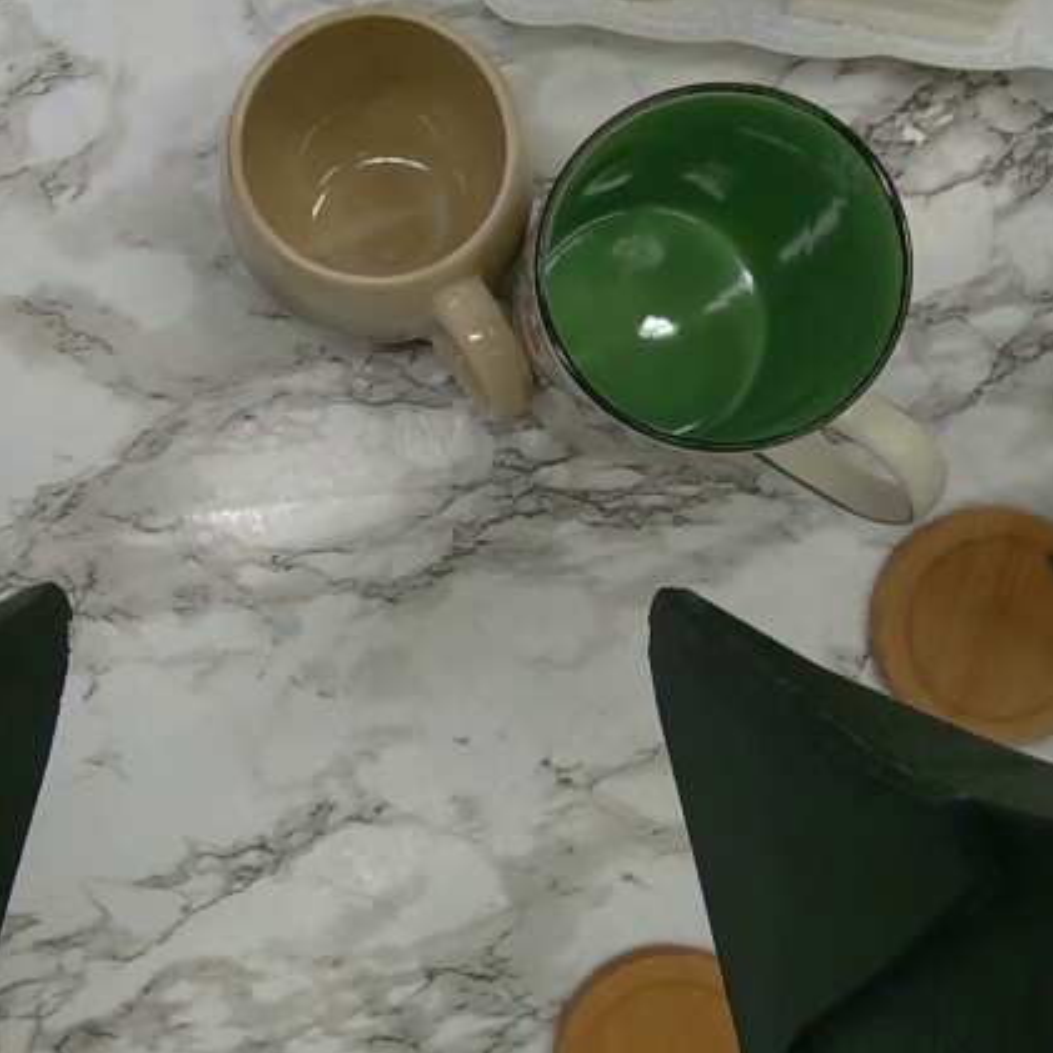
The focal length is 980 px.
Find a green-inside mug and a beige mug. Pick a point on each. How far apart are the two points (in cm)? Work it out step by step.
Green-inside mug: at (711, 298), depth ≈ 36.0 cm
Beige mug: at (373, 173), depth ≈ 36.8 cm
Difference in the image plane ≈ 13.4 cm
Depth difference = 36.8 − 36.0 = 0.8 cm
Straight-line distance = √(difference in the image plane² + depth difference²) = √(13.4² + 0.8²) = 13.4 cm
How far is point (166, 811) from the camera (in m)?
0.377
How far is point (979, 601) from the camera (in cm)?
36.4
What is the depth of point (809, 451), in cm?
29.6
